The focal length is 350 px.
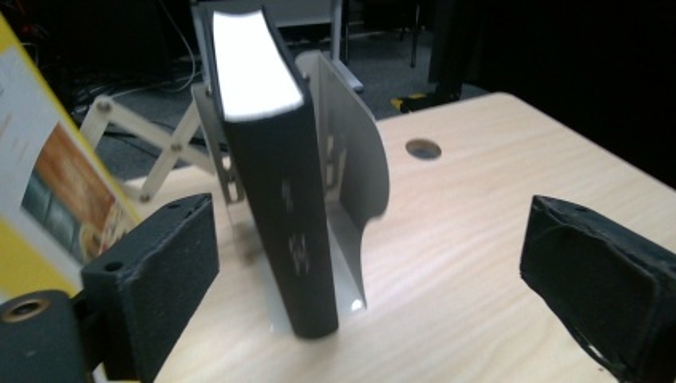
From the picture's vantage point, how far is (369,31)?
2431 mm

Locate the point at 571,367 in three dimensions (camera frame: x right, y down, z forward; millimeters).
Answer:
(188, 141, 275)

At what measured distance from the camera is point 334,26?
1916 millimetres

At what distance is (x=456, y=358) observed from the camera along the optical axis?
0.908 ft

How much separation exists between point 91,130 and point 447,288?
1.054ft

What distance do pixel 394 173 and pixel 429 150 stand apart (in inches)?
3.37

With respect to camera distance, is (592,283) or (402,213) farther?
(402,213)

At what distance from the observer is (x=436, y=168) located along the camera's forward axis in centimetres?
45.1

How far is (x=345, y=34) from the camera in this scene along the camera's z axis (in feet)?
6.679

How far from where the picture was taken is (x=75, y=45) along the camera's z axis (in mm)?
1605

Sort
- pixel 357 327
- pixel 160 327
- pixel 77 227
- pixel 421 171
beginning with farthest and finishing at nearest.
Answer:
pixel 421 171 → pixel 357 327 → pixel 77 227 → pixel 160 327

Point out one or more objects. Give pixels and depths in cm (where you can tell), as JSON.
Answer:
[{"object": "black book", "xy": [275, 198]}, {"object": "grey metal bookend", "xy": [356, 160]}, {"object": "yellow book cover", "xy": [40, 198], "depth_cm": 19.4}, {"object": "pale wooden table", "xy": [493, 184], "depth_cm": 43.4}]

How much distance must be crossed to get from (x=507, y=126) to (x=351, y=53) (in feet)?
6.079

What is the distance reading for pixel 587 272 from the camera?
2.86 inches

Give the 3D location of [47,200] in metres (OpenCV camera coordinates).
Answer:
(-0.167, 0.005, 0.198)

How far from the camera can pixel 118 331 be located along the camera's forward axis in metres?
0.061

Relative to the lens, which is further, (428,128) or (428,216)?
(428,128)

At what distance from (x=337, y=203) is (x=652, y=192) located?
0.411m
